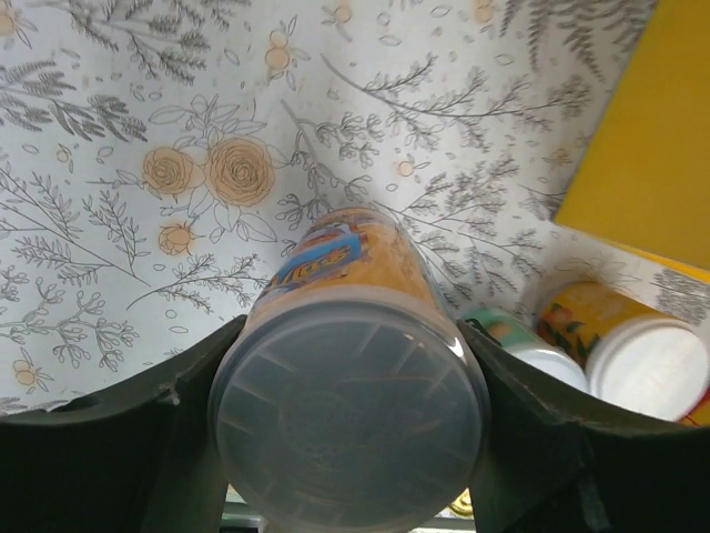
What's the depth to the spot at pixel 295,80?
23.7 cm
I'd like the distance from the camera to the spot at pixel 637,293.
29.2 cm
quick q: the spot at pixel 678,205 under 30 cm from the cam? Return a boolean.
true
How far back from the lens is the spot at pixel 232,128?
24.1 cm
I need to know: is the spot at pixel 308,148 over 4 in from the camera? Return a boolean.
true
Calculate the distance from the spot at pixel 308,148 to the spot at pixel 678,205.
18.3 cm
